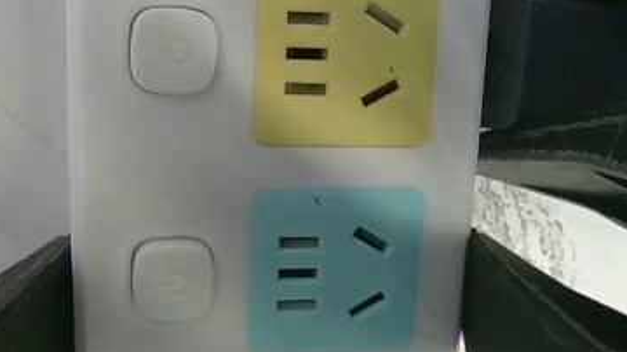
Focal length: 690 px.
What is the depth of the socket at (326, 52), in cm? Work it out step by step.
Actual size ≈ 3.3 cm
Endpoints: (256, 51), (435, 56)
Size in pixels = sqrt((435 - 256)^2 + (56 - 51)^2) = 179 px
Distance = focal length * actual size / size in pixels = 690 * 3.3 / 179 = 12.7 cm
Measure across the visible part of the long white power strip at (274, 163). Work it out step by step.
Actual size ≈ 7.5 cm
Endpoints: (72, 163), (474, 163)
Size in pixels = 474 - 72 = 402 px
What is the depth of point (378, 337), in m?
0.135
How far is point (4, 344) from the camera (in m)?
0.102
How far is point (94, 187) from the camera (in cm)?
12.1
